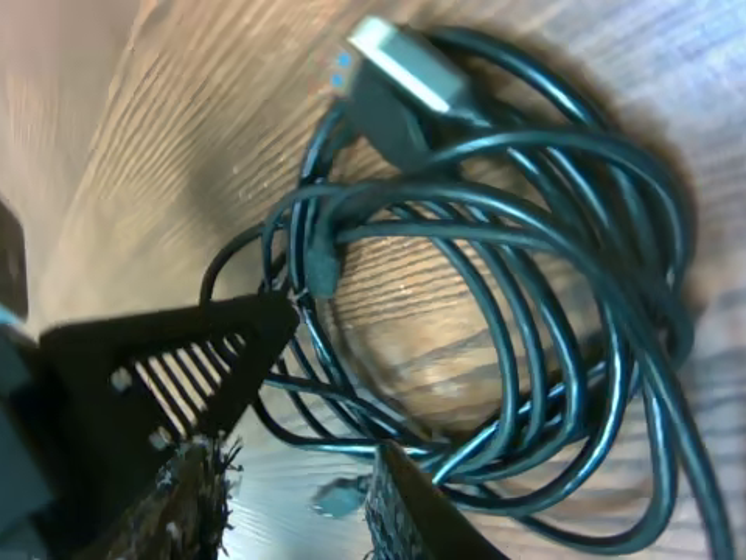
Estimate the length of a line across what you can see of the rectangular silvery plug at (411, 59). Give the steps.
Actual size ≈ 1.0 cm
Opposite edges: (394, 81), (424, 43)
Apparent size = sqrt((424 - 394)^2 + (81 - 43)^2) = 48 px
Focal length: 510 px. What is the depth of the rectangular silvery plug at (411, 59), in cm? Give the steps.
Distance = focal length * actual size / apparent size = 510 * 1.0 / 48 = 10.6 cm
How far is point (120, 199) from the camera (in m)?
0.330
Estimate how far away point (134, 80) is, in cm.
25.1
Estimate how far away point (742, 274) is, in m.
0.095
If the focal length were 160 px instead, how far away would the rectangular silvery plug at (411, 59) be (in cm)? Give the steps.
Distance = focal length * actual size / apparent size = 160 * 1.0 / 48 = 3.3 cm
